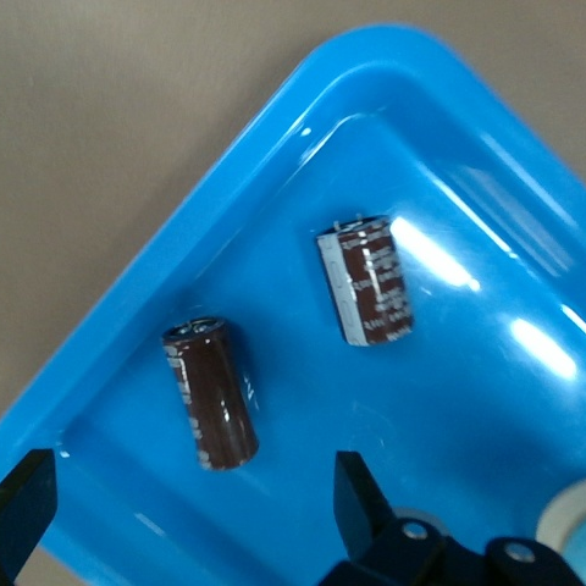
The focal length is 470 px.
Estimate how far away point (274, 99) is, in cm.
16.4
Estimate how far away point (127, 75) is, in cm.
19.8
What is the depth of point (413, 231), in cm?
20.1
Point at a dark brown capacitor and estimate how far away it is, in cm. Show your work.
Position in the image: (198, 350)
Edges: (190, 322), (235, 465)
Size in the image = sqrt((235 - 190)^2 + (465 - 322)^2) = 150 px
Real size ≈ 6.4 cm
Depth = focal length * real size / size in the image = 470 * 6.4 / 150 = 20.1 cm
